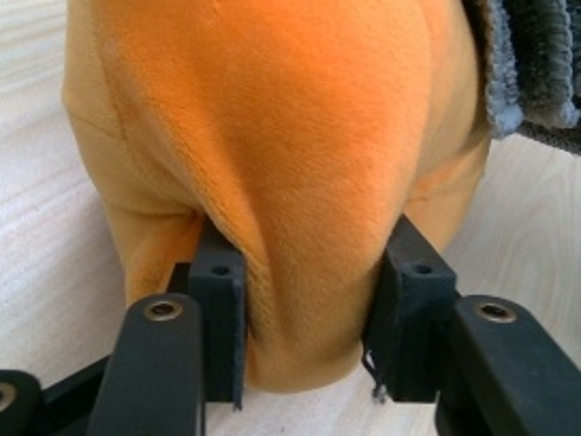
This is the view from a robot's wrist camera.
Prompt: What's the z-distance of the surface at column 283, row 116 from the camera?
Response: 7.2 centimetres.

Prompt: Nearer to camera: the surface at column 37, row 48, or the surface at column 227, row 16?
Response: The surface at column 227, row 16.

Prompt: Could you figure out which of the surface at column 304, row 434 and the surface at column 342, row 334 is farther away?
Response: The surface at column 304, row 434.

Prompt: I'm trying to tell which is farther from the camera, the surface at column 45, row 206 or the surface at column 524, row 234.
Response: The surface at column 524, row 234.

Prompt: Roughly how far is the surface at column 283, row 116 from the surface at column 304, row 434 in the actual scene?
Response: 10.7 centimetres.

